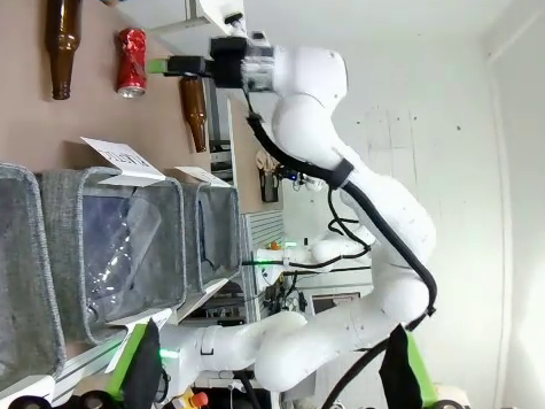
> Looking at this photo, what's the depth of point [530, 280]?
2.65 m, roughly.
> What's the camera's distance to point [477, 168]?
About 3.19 m.
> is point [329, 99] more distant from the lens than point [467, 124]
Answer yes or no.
No
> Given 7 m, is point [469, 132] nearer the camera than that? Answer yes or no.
Yes
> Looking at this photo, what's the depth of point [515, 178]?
The depth is 2.87 m.
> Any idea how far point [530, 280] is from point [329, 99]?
Close to 2.77 m.
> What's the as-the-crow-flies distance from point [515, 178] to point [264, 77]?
Somewhere around 2.90 m.
